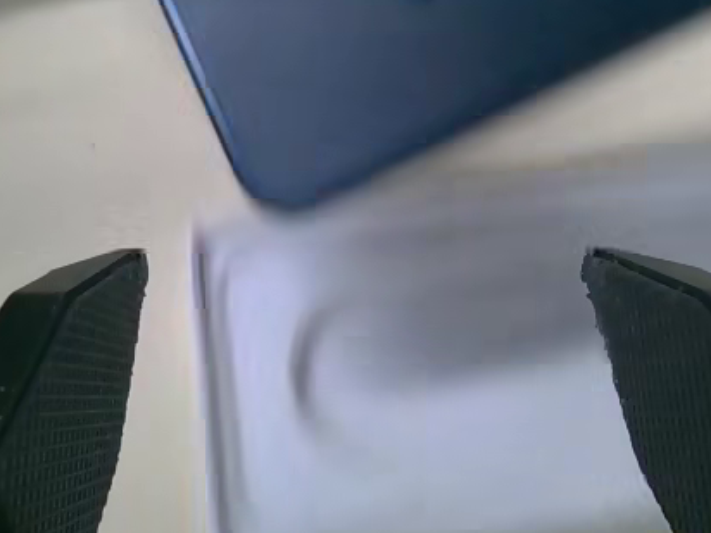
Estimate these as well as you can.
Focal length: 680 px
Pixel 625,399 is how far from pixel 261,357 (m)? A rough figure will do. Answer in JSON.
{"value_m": 0.11}

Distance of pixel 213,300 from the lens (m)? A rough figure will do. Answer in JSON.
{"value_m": 0.19}

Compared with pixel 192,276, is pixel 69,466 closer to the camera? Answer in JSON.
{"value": true}

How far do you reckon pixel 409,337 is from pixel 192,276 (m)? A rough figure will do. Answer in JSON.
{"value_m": 0.06}

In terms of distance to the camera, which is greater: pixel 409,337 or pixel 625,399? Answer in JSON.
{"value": "pixel 409,337"}

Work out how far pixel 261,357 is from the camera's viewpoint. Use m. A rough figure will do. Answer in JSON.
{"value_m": 0.18}

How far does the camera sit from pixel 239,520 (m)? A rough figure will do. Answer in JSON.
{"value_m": 0.16}

